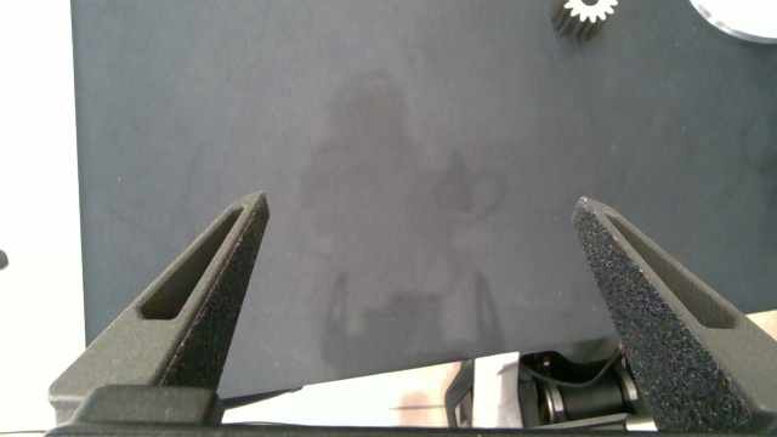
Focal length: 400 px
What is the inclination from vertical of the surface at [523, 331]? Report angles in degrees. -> 90 degrees.
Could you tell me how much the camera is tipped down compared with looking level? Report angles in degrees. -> 81 degrees.
